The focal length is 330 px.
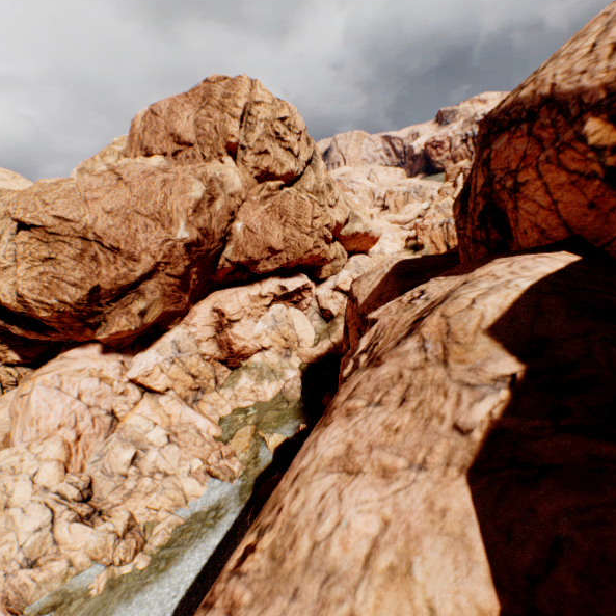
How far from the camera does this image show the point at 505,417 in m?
4.95

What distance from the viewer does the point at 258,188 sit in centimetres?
3906

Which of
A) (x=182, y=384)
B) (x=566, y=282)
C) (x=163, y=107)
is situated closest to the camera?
(x=566, y=282)

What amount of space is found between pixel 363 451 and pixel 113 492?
2775 cm

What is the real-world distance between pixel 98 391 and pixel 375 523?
32.3 metres

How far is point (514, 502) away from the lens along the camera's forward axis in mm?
4147

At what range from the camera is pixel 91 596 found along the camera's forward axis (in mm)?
19795

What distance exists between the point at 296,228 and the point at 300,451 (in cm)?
3351

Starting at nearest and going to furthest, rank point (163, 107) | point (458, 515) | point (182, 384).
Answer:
point (458, 515)
point (182, 384)
point (163, 107)

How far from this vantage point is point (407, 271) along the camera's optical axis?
2152 cm

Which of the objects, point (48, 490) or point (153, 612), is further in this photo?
point (48, 490)

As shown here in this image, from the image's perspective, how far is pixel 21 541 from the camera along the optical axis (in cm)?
2042

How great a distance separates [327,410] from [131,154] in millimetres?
43430

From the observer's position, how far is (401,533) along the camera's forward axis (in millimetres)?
4590

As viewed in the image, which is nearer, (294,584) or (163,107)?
(294,584)

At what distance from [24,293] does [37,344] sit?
1521 inches

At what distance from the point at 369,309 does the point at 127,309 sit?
2201 centimetres

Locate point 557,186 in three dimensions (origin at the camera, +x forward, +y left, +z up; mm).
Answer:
(9163, -7043, 3439)

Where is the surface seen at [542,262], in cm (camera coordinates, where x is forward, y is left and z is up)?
(786, -565, 111)

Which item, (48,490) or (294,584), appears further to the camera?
(48,490)

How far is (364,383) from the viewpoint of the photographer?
317 inches

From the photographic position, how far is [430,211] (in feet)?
185

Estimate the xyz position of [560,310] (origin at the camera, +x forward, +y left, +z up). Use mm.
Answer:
(5869, -4525, -29)
